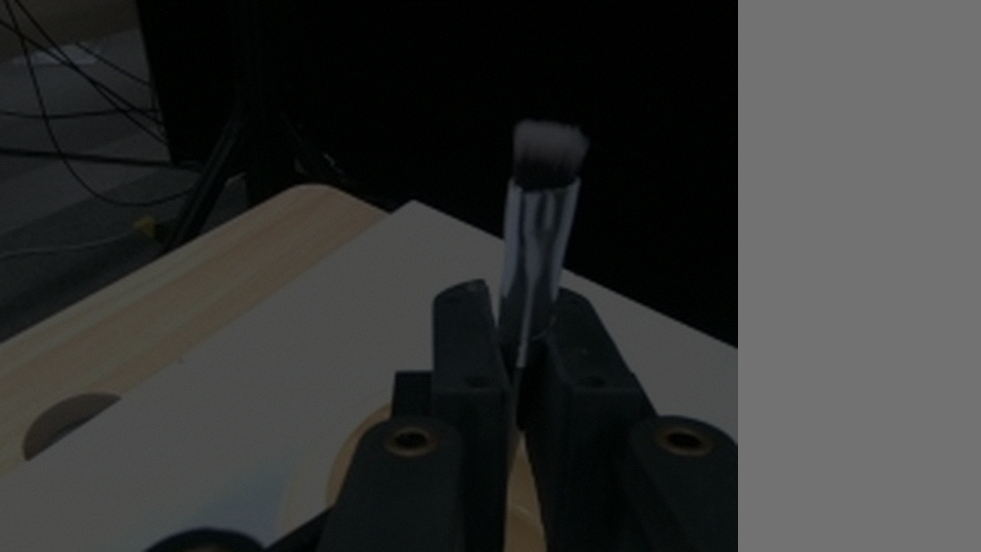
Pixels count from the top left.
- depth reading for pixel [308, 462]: 7 inches
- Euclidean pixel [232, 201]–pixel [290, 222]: 52 inches
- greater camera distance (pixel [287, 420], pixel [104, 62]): pixel [104, 62]
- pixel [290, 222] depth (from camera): 19 inches
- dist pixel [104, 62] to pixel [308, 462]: 75 inches
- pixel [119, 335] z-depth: 15 inches
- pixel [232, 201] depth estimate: 69 inches
